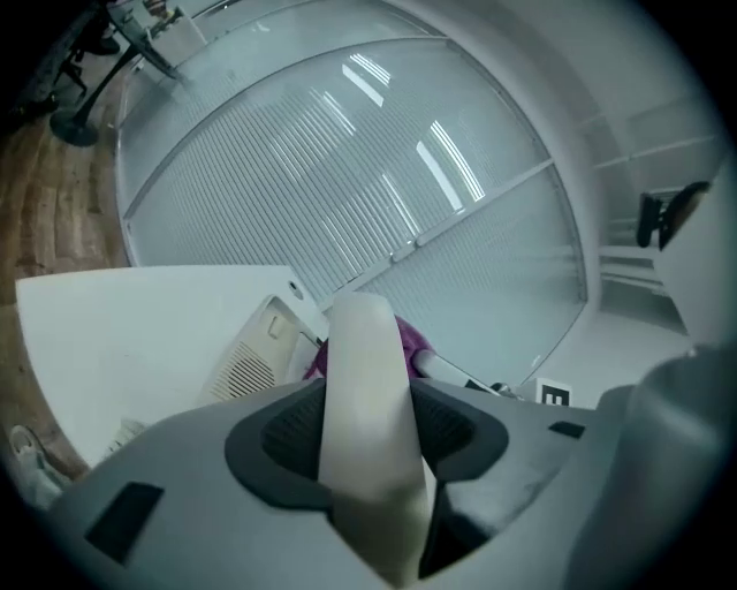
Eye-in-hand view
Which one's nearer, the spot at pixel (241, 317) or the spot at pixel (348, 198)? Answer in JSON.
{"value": "spot at pixel (241, 317)"}
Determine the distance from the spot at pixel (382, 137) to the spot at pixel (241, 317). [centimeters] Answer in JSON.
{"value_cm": 77.0}
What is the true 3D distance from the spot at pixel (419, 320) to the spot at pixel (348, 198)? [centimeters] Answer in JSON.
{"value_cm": 53.9}
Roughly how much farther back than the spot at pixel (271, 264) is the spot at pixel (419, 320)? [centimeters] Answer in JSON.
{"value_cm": 10.6}
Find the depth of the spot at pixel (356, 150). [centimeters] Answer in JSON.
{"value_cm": 55.1}
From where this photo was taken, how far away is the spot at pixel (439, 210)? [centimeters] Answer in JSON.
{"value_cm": 61.9}
